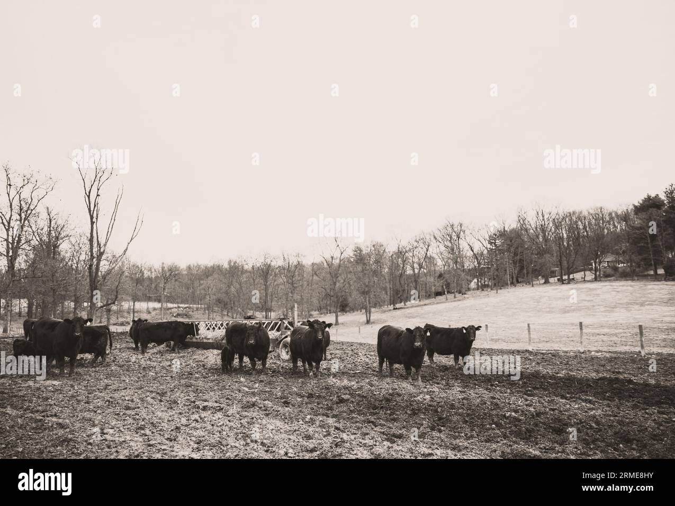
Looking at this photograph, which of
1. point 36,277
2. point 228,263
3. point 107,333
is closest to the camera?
point 107,333

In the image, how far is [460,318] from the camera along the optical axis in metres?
39.3

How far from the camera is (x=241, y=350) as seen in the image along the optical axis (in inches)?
539

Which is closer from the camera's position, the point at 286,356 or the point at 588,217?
the point at 286,356

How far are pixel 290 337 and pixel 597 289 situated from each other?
149 ft

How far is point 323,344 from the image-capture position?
13.4 m

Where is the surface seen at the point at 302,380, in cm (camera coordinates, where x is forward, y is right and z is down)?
(1191, -103, 375)

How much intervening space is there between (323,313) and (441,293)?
20.8 meters

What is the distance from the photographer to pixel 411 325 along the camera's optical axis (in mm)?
37905

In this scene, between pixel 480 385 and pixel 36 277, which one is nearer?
pixel 480 385

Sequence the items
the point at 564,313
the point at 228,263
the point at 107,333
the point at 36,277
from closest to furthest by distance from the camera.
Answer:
the point at 107,333, the point at 36,277, the point at 564,313, the point at 228,263

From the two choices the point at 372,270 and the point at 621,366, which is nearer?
the point at 621,366

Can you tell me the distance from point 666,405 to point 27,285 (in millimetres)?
31119

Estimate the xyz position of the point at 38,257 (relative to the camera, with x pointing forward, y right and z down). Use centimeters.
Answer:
(2882, -2133, 33)

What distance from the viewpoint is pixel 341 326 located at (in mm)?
46343

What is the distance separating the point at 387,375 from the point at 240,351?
16.5ft

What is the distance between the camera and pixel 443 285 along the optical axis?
62230mm

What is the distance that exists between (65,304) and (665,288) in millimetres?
63633

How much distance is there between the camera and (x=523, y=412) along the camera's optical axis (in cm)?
807

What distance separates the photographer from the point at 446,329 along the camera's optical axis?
584 inches

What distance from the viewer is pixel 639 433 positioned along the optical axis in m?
6.73

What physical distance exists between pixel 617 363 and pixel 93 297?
83.8ft

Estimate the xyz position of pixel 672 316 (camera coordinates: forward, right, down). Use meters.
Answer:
(27.81, 22.86, 4.37)
